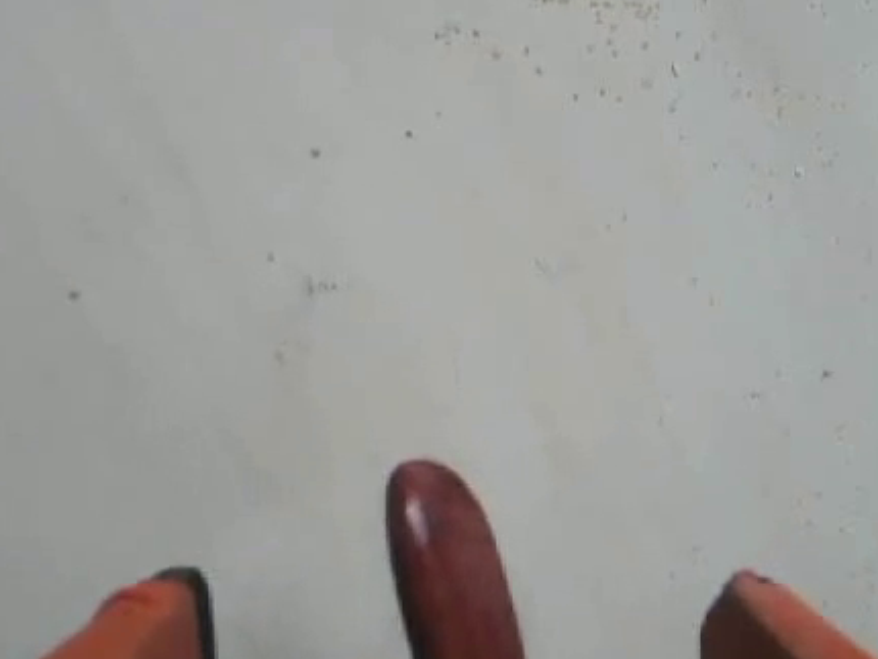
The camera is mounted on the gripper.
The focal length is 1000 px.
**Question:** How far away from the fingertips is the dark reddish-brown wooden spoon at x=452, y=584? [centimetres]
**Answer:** That's about 0.9 centimetres.

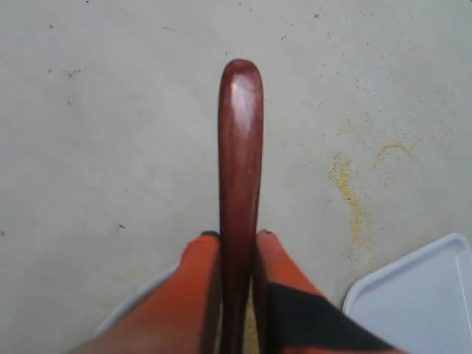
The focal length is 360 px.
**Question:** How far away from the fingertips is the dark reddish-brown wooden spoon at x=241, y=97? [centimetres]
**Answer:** That's about 5.4 centimetres.

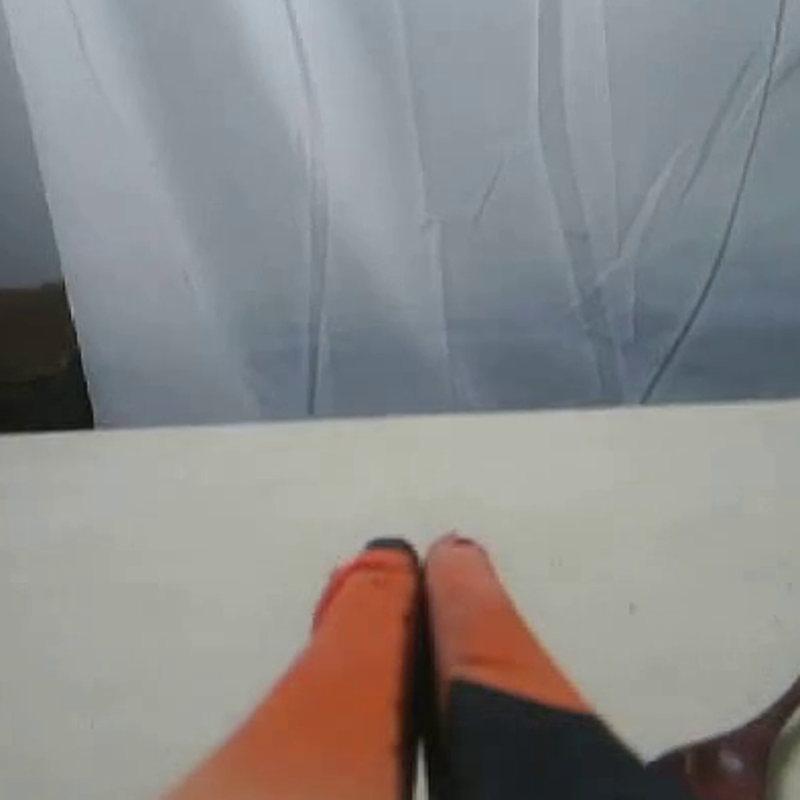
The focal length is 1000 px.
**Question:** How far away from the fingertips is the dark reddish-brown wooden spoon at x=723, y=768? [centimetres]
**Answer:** That's about 30.6 centimetres.

